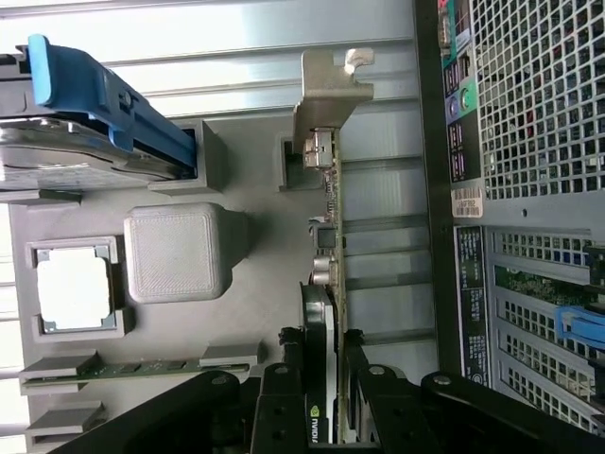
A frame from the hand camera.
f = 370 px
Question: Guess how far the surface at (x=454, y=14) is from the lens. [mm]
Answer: 210 mm

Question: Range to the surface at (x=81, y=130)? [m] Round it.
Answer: 0.11 m

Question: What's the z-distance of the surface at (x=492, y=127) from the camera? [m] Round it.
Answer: 0.18 m

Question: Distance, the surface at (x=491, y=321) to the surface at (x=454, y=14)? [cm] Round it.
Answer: 19 cm

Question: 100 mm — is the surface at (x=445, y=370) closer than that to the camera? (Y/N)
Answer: N

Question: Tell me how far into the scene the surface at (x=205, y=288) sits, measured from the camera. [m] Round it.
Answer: 0.11 m

